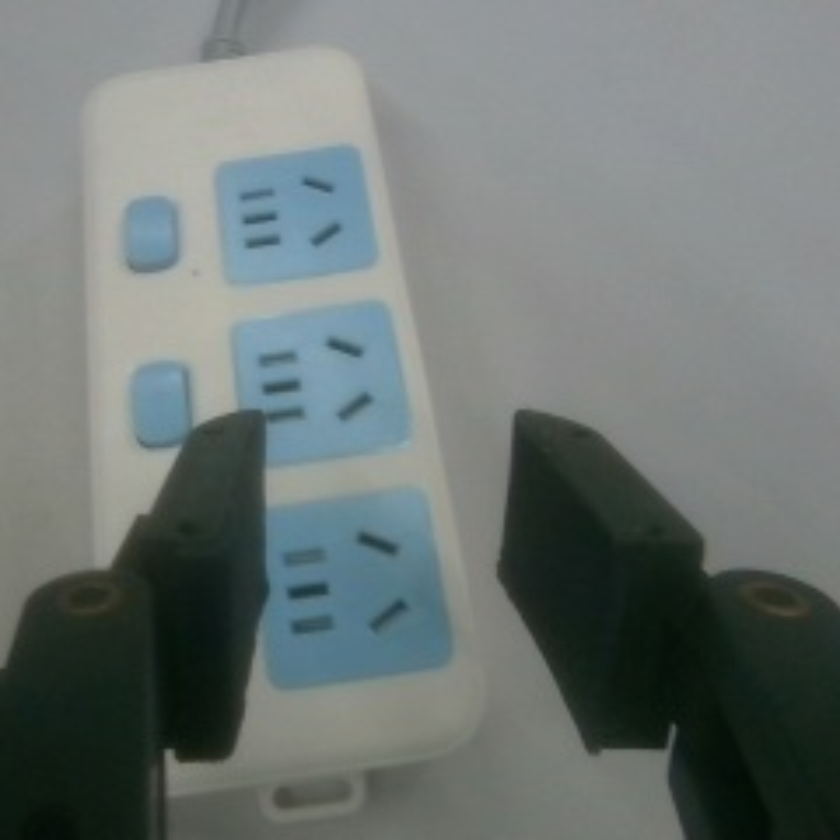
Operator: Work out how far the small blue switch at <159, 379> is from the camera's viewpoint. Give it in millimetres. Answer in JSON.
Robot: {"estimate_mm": 160}
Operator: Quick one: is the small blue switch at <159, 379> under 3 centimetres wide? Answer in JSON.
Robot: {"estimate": true}
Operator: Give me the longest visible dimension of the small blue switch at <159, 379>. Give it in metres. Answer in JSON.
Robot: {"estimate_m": 0.02}
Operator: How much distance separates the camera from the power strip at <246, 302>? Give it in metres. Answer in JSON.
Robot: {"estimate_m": 0.17}
